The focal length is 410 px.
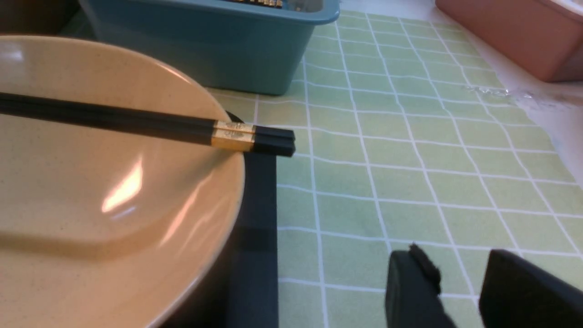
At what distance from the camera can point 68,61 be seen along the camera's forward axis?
0.232m

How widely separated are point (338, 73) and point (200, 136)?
0.941 feet

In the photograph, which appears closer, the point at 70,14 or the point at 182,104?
the point at 182,104

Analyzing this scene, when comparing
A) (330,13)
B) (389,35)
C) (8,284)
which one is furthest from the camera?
(389,35)

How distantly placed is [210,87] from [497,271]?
1.010ft

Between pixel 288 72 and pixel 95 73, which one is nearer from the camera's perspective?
pixel 95 73

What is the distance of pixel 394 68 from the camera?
46.7 centimetres

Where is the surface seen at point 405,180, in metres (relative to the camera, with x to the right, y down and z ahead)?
(0.090, 0.008, 0.325)

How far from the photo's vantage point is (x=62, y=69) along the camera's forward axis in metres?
0.233

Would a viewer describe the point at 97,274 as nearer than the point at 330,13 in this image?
Yes

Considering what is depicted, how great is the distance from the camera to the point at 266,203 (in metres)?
0.250

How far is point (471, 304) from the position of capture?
247 millimetres

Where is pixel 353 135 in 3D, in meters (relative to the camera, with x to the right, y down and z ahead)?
(0.055, -0.030, 0.361)

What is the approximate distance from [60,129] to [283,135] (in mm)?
142

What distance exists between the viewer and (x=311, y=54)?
1.525 feet

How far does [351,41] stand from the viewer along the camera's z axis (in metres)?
0.507

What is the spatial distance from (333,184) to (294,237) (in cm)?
6.2

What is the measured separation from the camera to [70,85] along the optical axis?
0.771 ft

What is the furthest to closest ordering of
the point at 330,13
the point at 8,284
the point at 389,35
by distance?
the point at 389,35
the point at 330,13
the point at 8,284

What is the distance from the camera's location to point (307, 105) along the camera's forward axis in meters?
0.385

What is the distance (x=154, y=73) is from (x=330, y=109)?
0.193 meters

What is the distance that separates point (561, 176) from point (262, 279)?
0.949 ft

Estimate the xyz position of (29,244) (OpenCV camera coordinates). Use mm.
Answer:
(-140, 40, 223)
